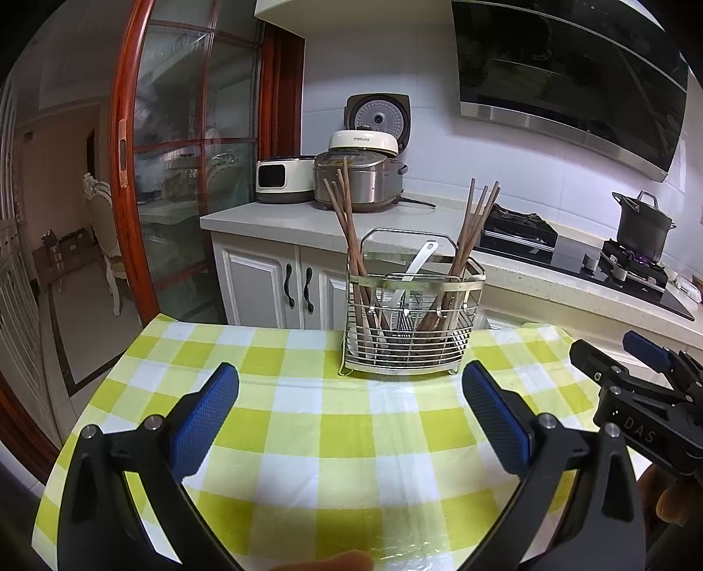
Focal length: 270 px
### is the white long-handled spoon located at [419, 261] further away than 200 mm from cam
Yes.

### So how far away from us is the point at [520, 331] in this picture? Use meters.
0.434 m.

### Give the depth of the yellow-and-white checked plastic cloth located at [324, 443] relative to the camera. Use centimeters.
25.0 cm.

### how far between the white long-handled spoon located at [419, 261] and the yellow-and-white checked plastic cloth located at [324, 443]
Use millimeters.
237 mm.

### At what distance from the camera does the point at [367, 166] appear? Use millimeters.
717 mm.

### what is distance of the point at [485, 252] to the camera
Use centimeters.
51.6 cm.

